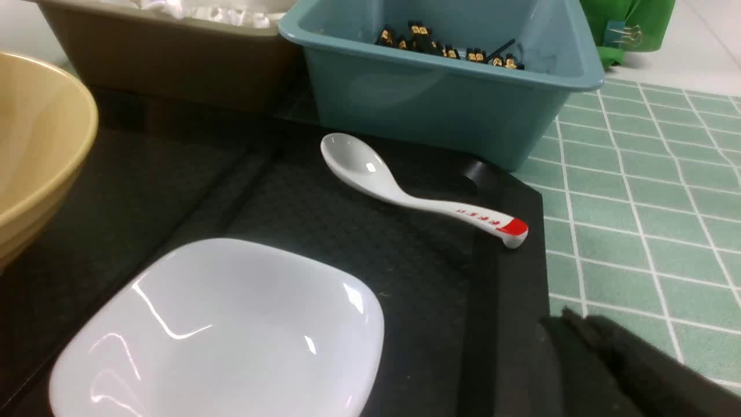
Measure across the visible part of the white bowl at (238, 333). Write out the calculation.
Real span: about 13.3 cm
Opposite edges: (83, 327), (382, 327)
Span in pixels = 382 - 83 = 299 px
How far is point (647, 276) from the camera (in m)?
0.332
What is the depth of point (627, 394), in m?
0.087
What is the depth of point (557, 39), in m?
0.462
